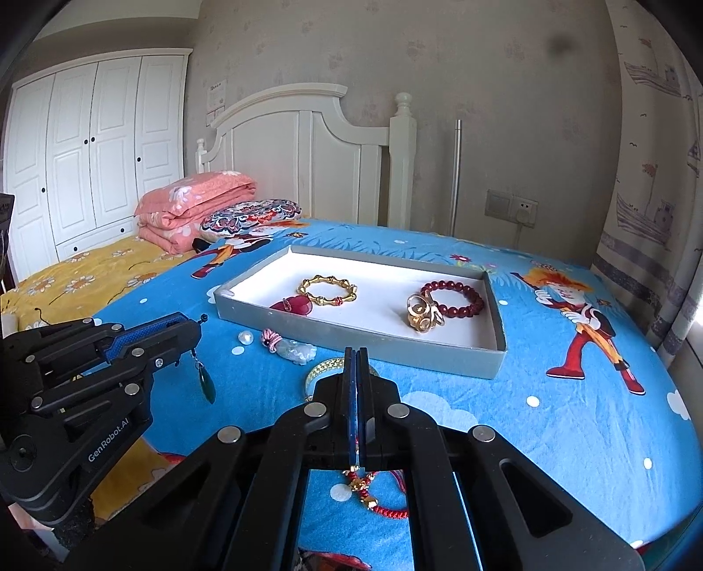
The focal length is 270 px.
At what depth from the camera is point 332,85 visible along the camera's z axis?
2.692 feet

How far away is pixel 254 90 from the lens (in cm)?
111.8

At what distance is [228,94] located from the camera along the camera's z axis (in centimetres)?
123.3

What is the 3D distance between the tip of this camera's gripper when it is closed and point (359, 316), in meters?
0.160

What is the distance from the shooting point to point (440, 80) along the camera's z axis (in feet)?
2.221

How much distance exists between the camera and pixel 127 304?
0.980 feet

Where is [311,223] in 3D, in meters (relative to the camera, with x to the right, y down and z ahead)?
(-0.097, -0.153, 0.605)

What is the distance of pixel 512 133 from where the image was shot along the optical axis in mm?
635

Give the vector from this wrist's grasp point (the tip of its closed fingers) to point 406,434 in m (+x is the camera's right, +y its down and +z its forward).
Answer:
(0.014, 0.003, -0.063)

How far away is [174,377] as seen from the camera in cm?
19.6

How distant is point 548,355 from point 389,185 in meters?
0.825

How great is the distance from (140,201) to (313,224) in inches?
53.22

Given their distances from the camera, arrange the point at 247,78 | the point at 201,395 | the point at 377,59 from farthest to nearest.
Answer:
the point at 247,78 > the point at 377,59 > the point at 201,395

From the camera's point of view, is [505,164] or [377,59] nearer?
[505,164]

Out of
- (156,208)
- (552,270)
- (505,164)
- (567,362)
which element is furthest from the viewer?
(156,208)

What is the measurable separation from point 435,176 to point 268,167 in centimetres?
80.8

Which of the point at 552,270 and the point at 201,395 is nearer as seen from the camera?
the point at 201,395

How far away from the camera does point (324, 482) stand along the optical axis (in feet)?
0.430

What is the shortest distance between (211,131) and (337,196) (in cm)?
122.5

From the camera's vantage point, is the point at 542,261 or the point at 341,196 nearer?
the point at 542,261

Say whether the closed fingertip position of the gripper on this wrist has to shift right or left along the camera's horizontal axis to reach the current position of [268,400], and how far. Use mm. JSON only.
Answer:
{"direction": "left", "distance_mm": 65}

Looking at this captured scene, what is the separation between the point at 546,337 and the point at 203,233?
3.130 feet

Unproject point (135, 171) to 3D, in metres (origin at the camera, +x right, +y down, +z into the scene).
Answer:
(-1.685, -0.915, 1.430)

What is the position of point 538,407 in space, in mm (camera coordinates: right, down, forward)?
(152, 96, 169)

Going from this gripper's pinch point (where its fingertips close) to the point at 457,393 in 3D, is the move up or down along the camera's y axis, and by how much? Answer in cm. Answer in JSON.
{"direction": "down", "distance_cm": 4.6}

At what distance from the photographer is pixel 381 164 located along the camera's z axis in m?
0.892

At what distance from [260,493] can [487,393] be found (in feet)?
0.658
